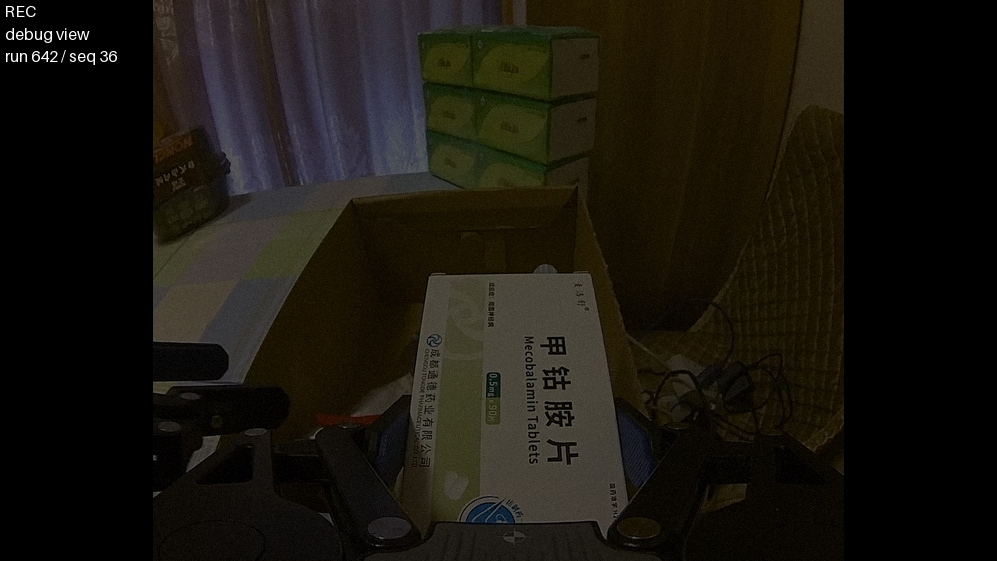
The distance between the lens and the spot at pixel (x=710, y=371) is 591 mm.
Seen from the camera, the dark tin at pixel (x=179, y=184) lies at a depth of 573 mm.
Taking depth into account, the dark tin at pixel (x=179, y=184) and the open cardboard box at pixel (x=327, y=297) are 519 mm apart.
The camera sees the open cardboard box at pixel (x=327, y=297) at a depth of 322 mm.
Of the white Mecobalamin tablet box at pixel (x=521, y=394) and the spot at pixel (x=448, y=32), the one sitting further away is the spot at pixel (x=448, y=32).
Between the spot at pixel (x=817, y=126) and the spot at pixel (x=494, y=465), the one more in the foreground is the spot at pixel (x=494, y=465).
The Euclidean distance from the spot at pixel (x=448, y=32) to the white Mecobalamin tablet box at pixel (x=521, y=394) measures 550 mm.
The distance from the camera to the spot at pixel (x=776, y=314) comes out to 613 mm.
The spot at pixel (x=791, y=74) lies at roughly 583 mm from the camera.
